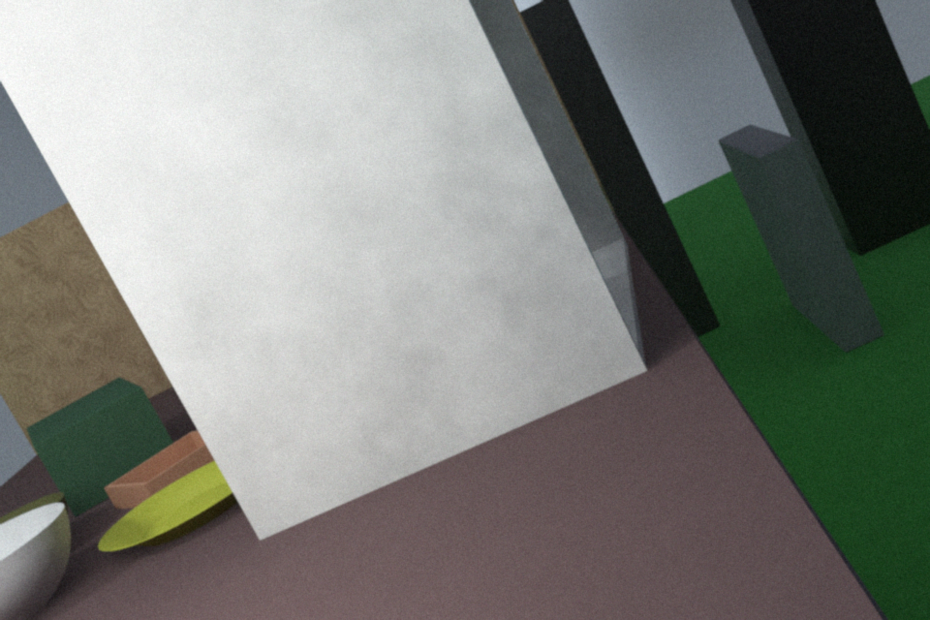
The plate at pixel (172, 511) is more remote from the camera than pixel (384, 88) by 29.4 centimeters.
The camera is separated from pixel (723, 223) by 464.8 centimeters.
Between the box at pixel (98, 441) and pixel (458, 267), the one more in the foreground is pixel (458, 267).
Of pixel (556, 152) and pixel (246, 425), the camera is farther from pixel (556, 152).
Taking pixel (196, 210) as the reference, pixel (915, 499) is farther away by 118.0 centimeters.
